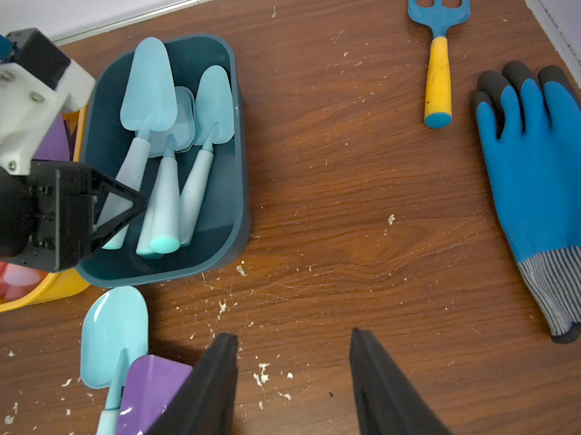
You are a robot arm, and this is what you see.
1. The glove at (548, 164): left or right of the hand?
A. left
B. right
B
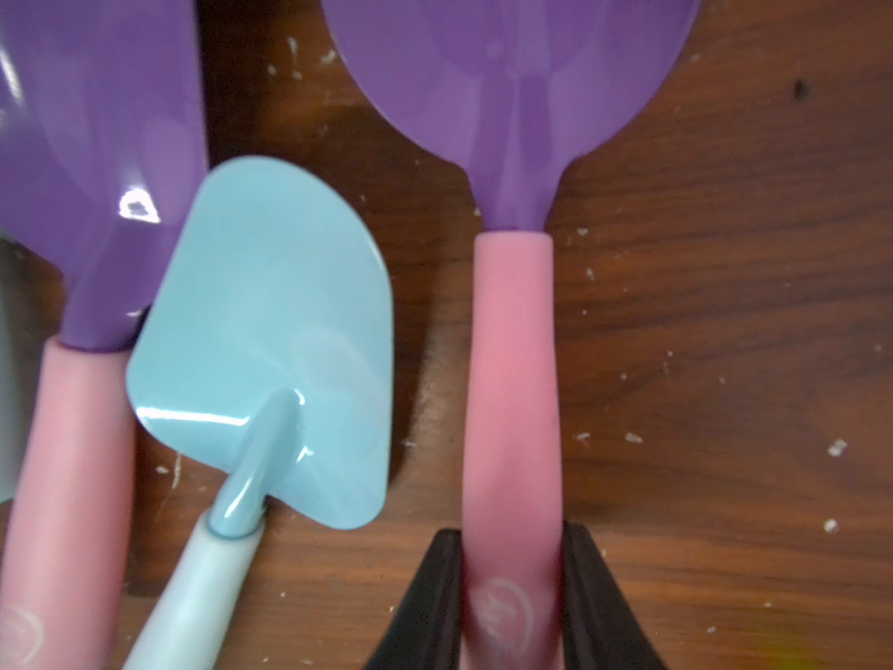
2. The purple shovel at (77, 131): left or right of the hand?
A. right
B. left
B
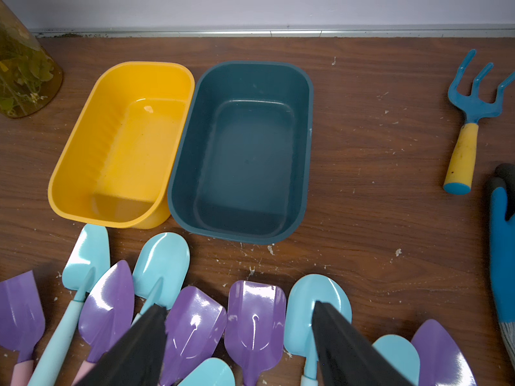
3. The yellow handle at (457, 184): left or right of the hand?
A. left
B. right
B
